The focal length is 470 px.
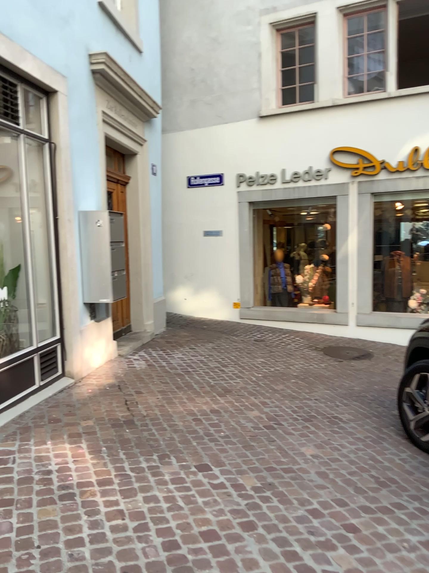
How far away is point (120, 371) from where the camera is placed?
16.1 ft

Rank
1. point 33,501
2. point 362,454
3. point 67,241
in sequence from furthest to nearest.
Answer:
point 67,241 > point 362,454 > point 33,501

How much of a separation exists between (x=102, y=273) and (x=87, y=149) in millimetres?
1310

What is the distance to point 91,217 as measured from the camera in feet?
15.6

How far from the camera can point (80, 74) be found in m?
4.79

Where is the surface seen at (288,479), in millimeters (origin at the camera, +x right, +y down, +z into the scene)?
(450, 1198, 2928)

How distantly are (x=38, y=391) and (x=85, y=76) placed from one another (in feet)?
10.4

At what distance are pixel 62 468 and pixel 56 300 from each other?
1.94 m

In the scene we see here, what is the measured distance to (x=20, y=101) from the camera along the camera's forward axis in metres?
3.87

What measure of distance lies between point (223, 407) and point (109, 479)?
1.54 meters

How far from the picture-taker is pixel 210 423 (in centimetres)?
371

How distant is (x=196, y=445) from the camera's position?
10.7 feet

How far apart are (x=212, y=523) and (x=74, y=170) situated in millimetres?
3493

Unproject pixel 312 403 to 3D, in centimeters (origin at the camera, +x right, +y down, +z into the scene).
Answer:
(91, 110, 440)

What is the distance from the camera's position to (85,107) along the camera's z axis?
490 centimetres

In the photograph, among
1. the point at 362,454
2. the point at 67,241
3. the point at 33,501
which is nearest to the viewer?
the point at 33,501

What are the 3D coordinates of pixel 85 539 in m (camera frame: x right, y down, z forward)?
(-0.60, 1.17, 2.17)

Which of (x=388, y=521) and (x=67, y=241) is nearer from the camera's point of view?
(x=388, y=521)

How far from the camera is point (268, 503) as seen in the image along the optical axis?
262cm

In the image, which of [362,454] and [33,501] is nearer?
[33,501]

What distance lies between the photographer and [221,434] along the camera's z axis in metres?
3.50

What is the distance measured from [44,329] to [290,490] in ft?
9.16
